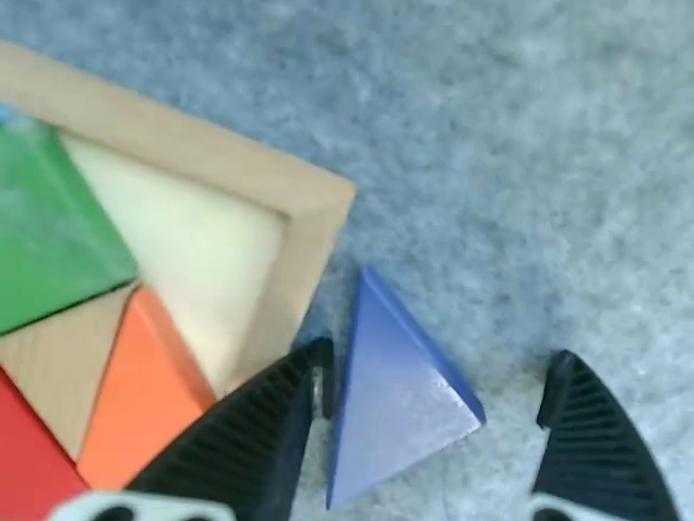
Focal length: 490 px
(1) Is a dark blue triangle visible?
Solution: yep
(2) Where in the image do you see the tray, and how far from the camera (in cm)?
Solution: (290, 201), 9.8 cm
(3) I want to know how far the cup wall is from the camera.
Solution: I can't see the cup wall here.
